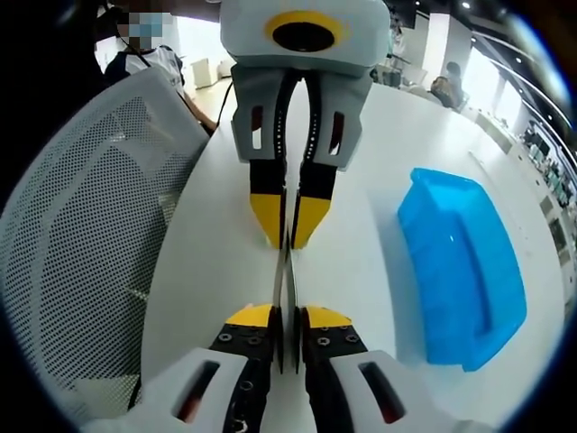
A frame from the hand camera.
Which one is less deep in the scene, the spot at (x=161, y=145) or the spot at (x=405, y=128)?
the spot at (x=161, y=145)

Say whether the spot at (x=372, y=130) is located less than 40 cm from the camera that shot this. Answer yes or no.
yes

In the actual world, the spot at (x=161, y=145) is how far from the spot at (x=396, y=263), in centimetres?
29 cm

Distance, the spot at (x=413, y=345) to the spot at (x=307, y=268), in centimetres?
11 cm

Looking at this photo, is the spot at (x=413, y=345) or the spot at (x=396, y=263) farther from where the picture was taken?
the spot at (x=396, y=263)

